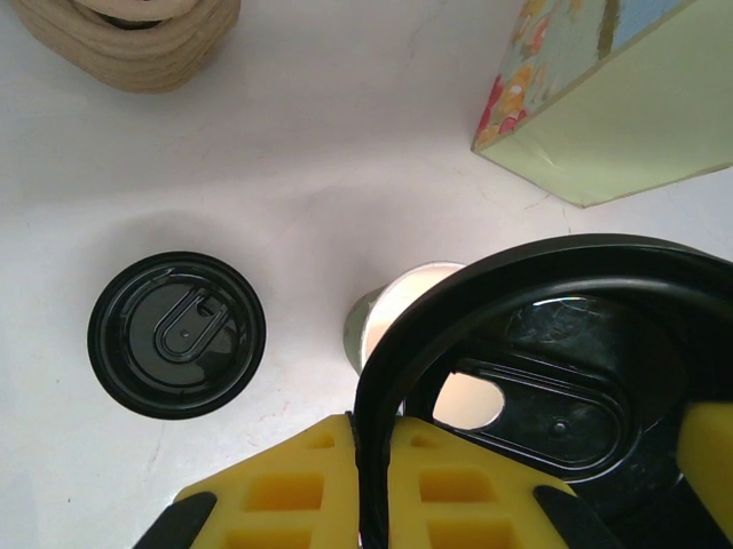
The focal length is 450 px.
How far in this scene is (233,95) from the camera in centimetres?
30.9

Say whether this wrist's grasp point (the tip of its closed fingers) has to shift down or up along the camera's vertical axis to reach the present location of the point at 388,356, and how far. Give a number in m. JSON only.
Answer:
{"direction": "up", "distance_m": 0.020}

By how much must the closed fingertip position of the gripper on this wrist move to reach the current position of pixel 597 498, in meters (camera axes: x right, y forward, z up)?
(0.055, 0.017, -0.021)

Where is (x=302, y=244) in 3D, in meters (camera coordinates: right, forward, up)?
(-0.045, 0.316, 0.021)

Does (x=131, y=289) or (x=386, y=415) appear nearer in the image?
(x=386, y=415)

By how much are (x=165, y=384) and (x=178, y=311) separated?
41 mm

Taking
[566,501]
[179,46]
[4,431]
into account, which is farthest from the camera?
[4,431]

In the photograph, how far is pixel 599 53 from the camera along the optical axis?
0.220m

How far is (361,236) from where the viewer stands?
1.071ft

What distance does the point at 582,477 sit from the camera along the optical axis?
112mm

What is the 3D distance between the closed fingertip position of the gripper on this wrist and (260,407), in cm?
22.8

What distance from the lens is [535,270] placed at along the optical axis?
73 millimetres

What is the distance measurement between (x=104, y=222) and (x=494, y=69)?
310 mm

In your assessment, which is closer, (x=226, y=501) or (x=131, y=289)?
(x=226, y=501)

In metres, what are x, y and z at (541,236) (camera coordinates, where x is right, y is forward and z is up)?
(0.141, 0.363, 0.030)

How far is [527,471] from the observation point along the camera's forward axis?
6.8cm

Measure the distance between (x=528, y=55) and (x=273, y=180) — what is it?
19.9cm

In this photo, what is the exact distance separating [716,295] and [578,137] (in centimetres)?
23.6

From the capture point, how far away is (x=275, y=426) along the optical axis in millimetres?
304

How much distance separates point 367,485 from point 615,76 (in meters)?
0.233

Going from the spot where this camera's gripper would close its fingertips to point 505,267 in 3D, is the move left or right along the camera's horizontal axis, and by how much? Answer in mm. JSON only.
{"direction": "right", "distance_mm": 21}

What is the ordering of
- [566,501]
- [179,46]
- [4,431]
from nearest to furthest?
1. [566,501]
2. [179,46]
3. [4,431]

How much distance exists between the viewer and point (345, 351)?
0.319 metres

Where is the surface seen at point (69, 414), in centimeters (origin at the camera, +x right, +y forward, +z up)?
(-18.3, 27.4, -8.7)

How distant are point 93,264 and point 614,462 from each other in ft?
0.968

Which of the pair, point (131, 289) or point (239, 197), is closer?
point (131, 289)

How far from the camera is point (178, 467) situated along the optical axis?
0.944 ft
